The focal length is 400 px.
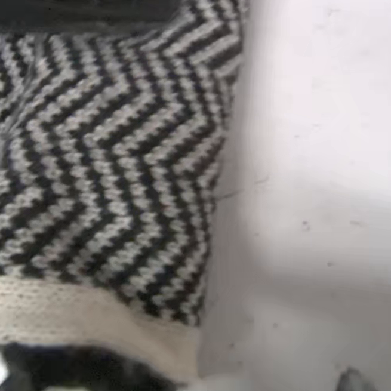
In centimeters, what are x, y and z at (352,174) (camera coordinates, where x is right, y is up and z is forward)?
(6.2, 0.8, 16.2)

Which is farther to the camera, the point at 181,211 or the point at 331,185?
the point at 331,185

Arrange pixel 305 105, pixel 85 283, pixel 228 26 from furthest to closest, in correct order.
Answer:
1. pixel 305 105
2. pixel 228 26
3. pixel 85 283

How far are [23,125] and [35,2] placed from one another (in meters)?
0.04

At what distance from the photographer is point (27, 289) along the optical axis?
0.11 meters

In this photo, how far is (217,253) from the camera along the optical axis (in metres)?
0.16

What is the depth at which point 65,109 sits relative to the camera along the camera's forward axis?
130 millimetres

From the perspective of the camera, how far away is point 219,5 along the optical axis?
0.480 feet

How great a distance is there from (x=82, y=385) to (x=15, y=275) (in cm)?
3.4

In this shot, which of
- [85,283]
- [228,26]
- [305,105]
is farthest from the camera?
[305,105]

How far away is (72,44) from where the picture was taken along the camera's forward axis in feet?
0.45

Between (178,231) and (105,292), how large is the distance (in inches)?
1.14

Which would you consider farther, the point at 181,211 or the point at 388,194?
the point at 388,194

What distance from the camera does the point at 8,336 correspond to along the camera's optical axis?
0.11m

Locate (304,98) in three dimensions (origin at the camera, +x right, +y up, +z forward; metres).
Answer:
(0.046, 0.039, 0.169)

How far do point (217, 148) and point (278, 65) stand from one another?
5.4 cm

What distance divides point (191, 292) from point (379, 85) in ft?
0.36

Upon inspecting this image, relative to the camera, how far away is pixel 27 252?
11.6 centimetres

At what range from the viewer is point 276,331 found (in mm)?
155

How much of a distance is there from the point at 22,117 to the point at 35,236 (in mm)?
40

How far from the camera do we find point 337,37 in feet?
0.57

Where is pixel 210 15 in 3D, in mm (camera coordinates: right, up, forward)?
(5, 63, 145)
